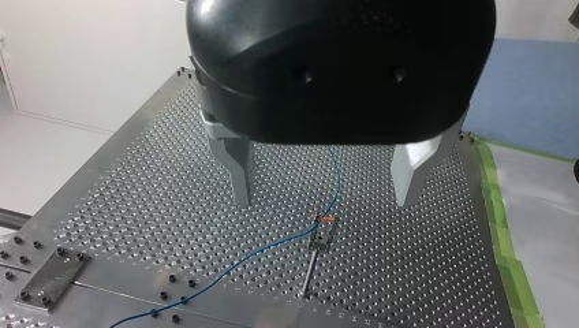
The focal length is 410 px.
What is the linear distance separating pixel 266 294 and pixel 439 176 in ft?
1.687

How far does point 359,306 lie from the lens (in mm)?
636

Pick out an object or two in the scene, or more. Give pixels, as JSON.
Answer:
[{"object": "cable", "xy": [336, 182]}]

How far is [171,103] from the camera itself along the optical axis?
3.291ft

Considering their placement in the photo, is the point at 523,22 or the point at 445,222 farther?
the point at 523,22

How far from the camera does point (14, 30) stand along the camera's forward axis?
67.65 inches

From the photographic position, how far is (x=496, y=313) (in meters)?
0.667

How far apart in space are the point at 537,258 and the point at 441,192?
0.217 metres

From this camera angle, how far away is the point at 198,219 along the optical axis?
722mm

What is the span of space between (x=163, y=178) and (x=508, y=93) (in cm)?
104.8

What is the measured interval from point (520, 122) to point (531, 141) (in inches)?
2.75

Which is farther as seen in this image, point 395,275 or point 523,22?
point 523,22

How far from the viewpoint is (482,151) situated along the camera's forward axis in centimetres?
106.0

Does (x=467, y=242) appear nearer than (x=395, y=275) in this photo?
No

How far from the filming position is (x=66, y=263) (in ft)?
1.996

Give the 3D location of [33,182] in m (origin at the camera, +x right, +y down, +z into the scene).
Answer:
(-1.043, 0.022, 1.666)

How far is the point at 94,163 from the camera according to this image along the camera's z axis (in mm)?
791

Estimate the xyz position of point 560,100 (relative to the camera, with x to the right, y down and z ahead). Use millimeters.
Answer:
(784, -225, 1225)
